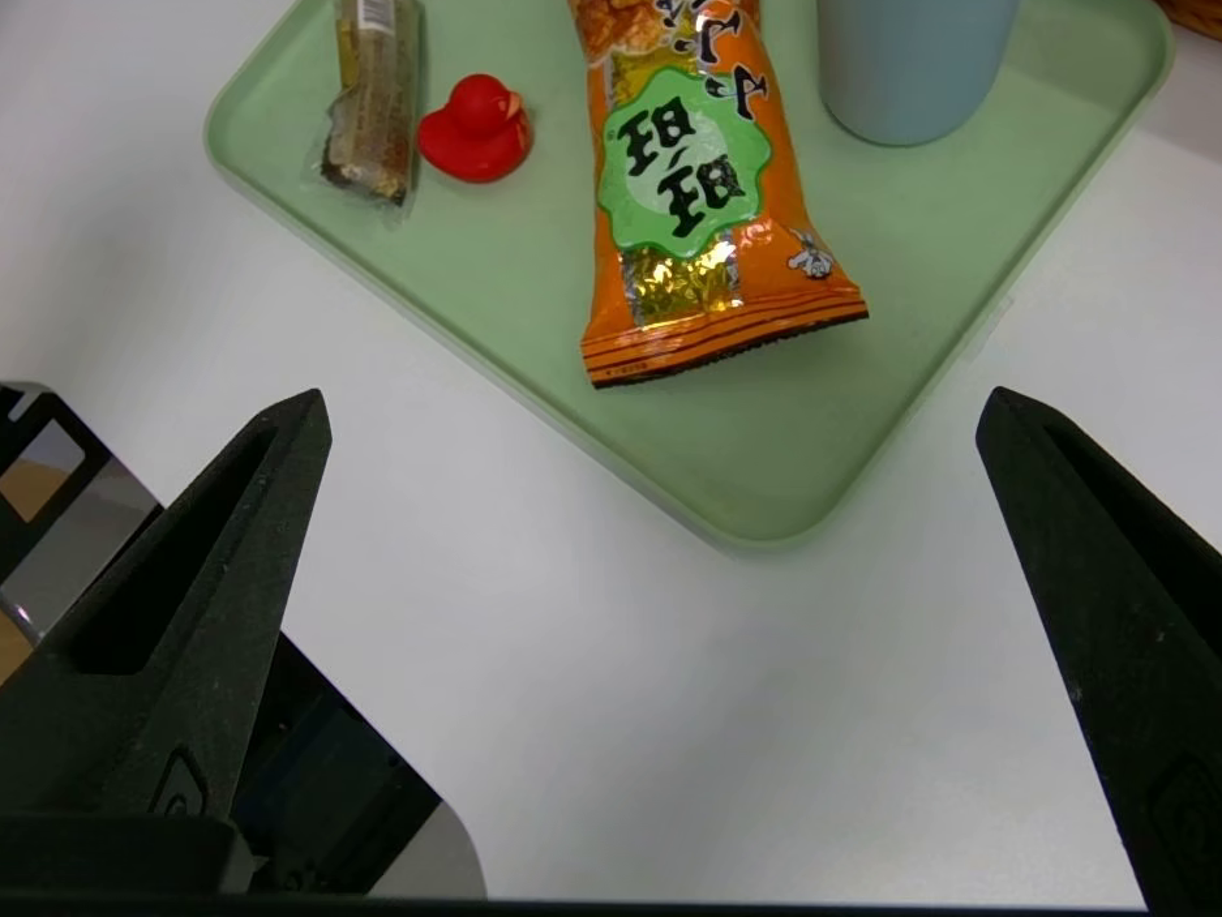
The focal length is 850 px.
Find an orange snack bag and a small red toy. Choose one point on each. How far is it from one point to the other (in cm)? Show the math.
Orange snack bag: at (719, 275), depth: about 31.7 cm
Small red toy: at (475, 132), depth: about 37.0 cm
Difference in the image plane: about 12.3 cm
Depth difference = 37.0 - 31.7 = 5.3 cm
Total distance = sqrt(difference in the image plane^2 + depth difference^2) = sqrt(12.3^2 + 5.3^2) = 13.4 cm
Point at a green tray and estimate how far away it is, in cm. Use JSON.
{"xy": [742, 438], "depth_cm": 33.1}
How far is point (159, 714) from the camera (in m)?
0.07
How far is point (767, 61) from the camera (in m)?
0.33
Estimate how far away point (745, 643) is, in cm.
31.1
